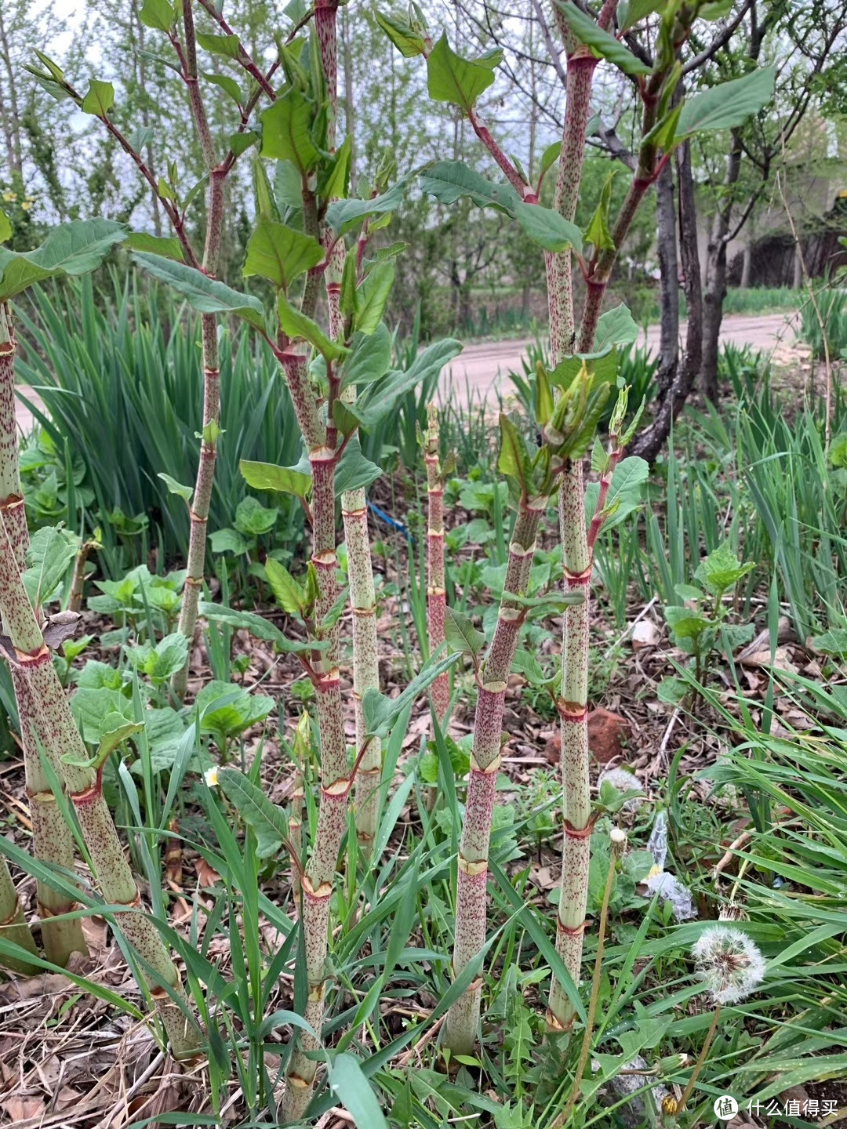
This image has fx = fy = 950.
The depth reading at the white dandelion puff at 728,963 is 57.4 cm.
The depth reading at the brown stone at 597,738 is 95.1 cm.
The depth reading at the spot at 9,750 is 90.9 cm.
